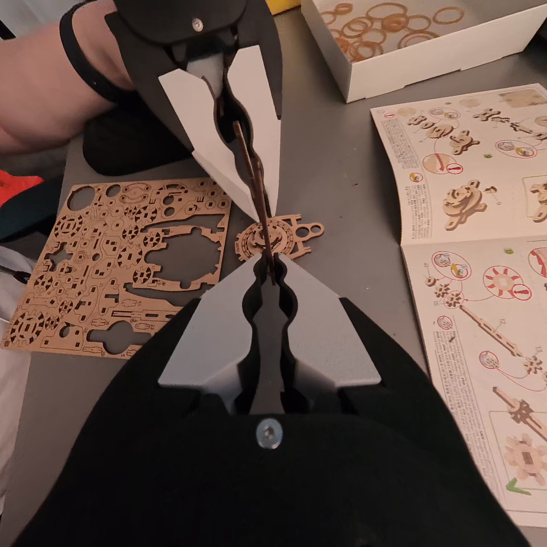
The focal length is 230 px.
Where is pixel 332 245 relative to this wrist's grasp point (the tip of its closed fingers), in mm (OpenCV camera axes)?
(48, -9, 26)

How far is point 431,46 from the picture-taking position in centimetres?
19.5

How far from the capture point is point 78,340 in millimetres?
179

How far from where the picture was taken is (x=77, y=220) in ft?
0.74

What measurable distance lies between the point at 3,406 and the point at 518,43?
0.58m

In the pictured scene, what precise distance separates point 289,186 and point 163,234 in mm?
119

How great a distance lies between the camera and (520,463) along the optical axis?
119 millimetres

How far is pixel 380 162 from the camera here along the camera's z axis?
0.651 feet

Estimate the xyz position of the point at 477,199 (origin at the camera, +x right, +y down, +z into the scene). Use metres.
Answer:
(0.141, -0.051, 0.158)

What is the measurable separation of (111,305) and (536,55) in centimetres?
44.0

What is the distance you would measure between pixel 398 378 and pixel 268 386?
104 millimetres

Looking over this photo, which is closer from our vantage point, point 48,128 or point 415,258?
point 415,258

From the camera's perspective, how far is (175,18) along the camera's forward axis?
124 mm

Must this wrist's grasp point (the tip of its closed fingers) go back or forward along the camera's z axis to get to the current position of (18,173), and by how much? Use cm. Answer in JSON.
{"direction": "forward", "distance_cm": 131.2}

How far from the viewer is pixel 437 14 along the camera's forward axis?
0.25 metres

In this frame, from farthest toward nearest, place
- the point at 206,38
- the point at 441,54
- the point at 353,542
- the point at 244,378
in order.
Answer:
the point at 441,54 > the point at 206,38 > the point at 244,378 > the point at 353,542

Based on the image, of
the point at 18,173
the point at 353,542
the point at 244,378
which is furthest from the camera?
the point at 18,173

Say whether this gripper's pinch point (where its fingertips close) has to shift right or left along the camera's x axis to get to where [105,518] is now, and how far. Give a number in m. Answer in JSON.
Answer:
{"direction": "left", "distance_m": 0.027}

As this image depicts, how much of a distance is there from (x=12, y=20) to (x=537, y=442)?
308.7 cm

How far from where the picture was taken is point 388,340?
7.7 cm

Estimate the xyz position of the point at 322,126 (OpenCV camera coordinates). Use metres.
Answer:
(0.047, -0.143, 0.223)

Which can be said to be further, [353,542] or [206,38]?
[206,38]

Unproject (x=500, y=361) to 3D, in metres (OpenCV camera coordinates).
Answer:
(0.134, 0.052, 0.136)

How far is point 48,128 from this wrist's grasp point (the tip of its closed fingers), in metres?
0.31

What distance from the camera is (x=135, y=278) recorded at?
193 millimetres

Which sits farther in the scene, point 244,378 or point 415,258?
point 415,258

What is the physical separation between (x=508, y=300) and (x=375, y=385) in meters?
0.15
